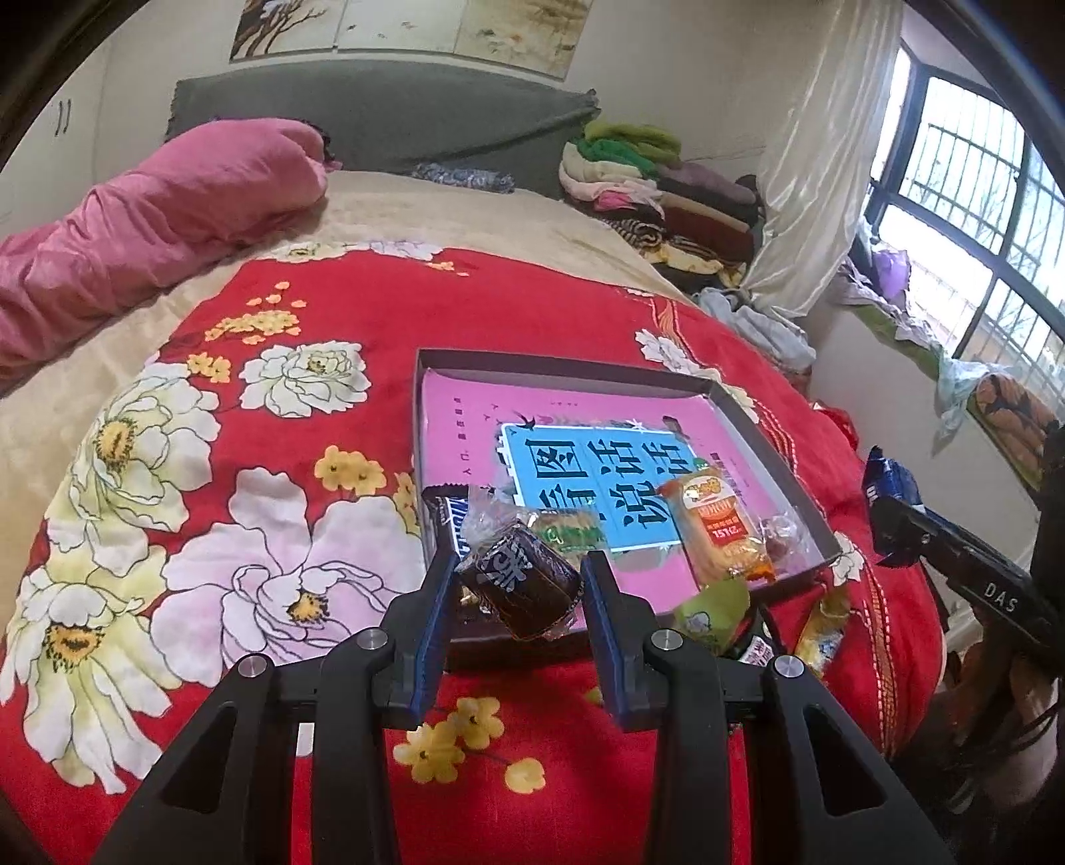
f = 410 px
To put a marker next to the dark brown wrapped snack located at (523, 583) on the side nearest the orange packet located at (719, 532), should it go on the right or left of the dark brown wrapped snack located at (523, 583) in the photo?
right
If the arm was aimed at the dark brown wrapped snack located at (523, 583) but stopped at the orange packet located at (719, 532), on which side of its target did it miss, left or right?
right
